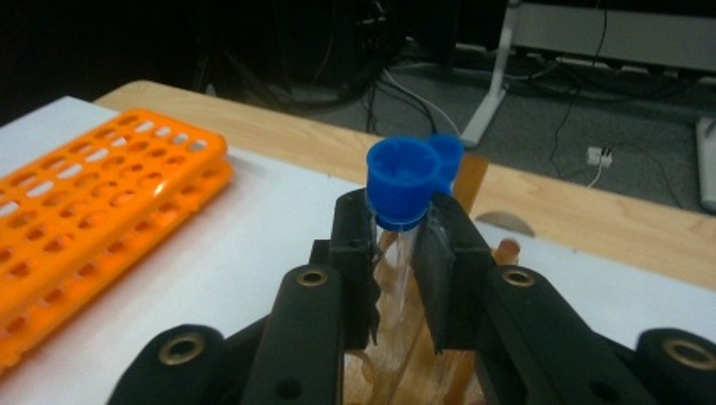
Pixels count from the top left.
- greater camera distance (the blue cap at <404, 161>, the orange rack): The orange rack
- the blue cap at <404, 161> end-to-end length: 1.9 centimeters
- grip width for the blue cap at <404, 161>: 1.3 centimeters
